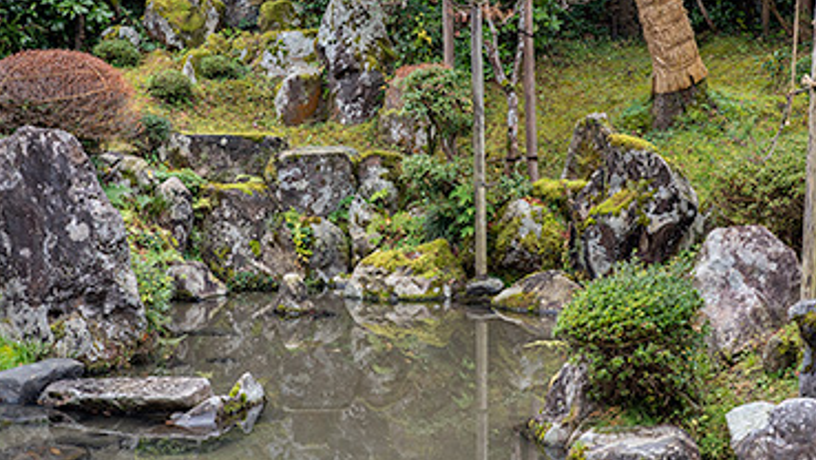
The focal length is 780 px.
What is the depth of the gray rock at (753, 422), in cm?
448.0
